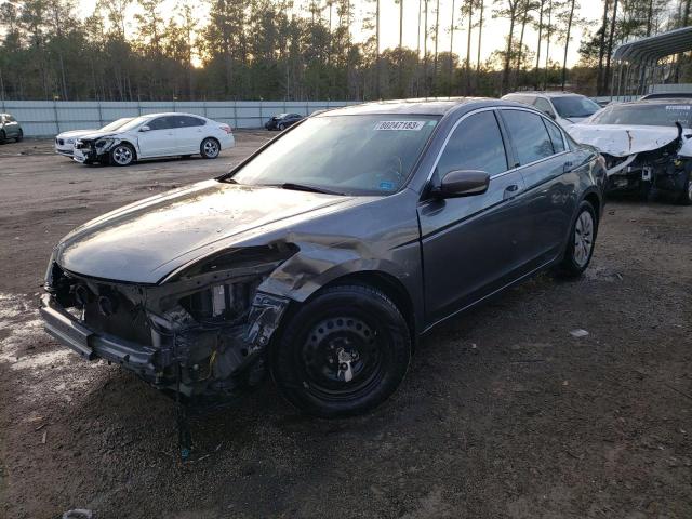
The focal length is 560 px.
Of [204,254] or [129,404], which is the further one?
[129,404]

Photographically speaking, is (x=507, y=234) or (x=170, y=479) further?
(x=507, y=234)

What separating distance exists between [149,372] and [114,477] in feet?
1.98

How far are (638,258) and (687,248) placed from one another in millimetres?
853

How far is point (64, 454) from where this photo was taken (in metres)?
2.89

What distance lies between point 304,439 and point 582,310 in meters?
2.85

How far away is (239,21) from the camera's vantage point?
7394 cm

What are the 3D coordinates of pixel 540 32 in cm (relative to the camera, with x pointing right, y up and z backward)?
(1752, 2045, -5044)

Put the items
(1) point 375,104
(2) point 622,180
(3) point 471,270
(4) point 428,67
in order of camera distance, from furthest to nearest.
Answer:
1. (4) point 428,67
2. (2) point 622,180
3. (1) point 375,104
4. (3) point 471,270

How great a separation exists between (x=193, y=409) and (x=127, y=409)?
834 millimetres

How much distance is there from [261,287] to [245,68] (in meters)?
74.7

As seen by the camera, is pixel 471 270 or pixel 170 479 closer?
pixel 170 479

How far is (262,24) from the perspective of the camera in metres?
72.8

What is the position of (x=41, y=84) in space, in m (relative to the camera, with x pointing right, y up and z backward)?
(-37.32, 21.41, -68.50)

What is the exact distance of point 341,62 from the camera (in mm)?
73938

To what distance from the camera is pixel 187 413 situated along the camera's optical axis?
8.82 ft

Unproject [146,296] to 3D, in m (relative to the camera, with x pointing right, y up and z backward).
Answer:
(-0.93, -0.17, -2.61)

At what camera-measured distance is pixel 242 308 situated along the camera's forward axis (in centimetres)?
276

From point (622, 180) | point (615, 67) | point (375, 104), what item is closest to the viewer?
point (375, 104)

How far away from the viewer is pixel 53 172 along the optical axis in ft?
49.2

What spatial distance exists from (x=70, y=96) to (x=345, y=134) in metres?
82.9

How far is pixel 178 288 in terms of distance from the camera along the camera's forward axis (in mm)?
2596

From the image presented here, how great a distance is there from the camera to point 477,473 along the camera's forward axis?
8.71ft
